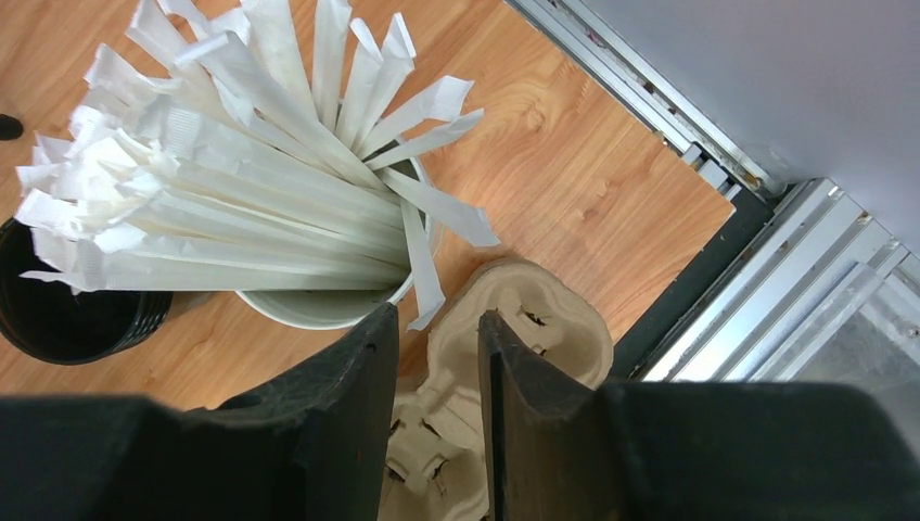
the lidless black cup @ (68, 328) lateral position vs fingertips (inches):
9 to the left
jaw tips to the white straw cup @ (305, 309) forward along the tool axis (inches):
2
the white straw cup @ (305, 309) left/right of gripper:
left
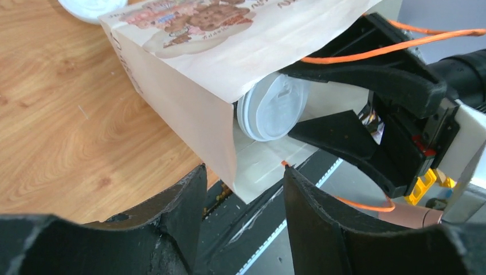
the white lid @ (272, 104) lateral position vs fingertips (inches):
1 to the right
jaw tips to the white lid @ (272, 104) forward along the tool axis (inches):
4
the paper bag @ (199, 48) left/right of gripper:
left
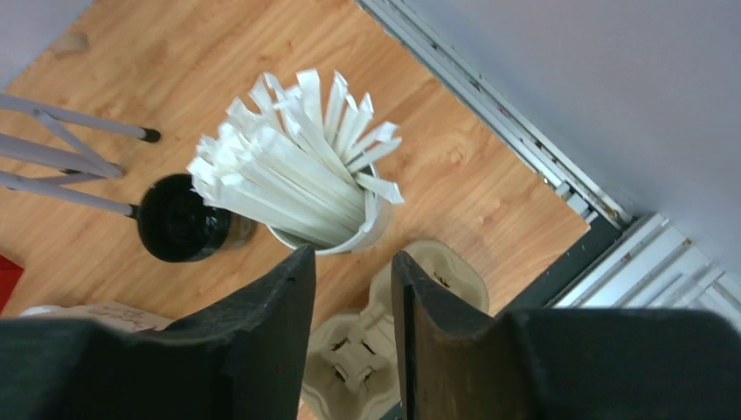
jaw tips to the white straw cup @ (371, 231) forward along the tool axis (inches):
5
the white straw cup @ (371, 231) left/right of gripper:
right
